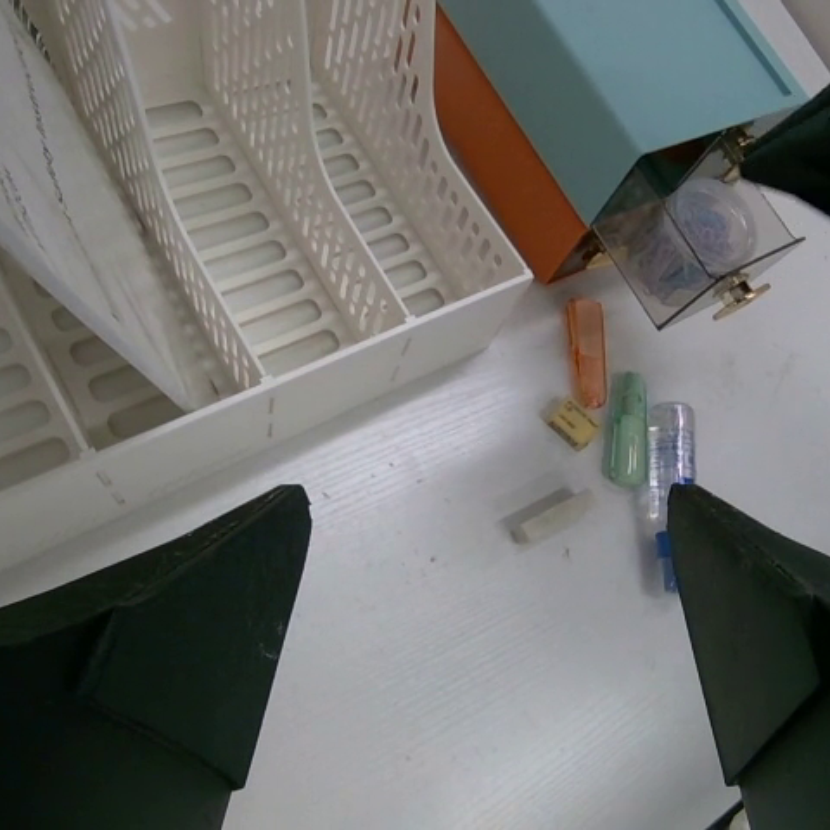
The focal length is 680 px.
Taking image rows numbered from the bottom, is the row of the orange marker at <583, 312> minus the row of the green marker at <626, 450> negative or positive?
Answer: positive
Plotting raw top-origin pixel (x, y) centers on a standard y-up chart, which point sits nearer the chart's bottom, the orange marker at <583, 312> or the green marker at <626, 450>?
Answer: the orange marker
